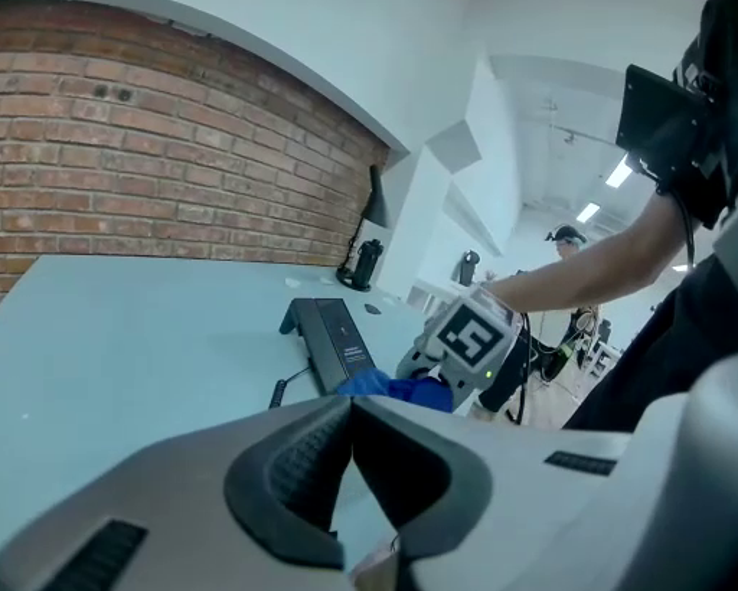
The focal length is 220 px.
Weighing the point at <412, 193> against the phone at <335, 338> for camera distance, the nearer is the phone at <335, 338>.
In this image, the depth of the point at <420, 241> is roughly 125.8 cm.
The depth of the point at <329, 186> is 84.6 cm.
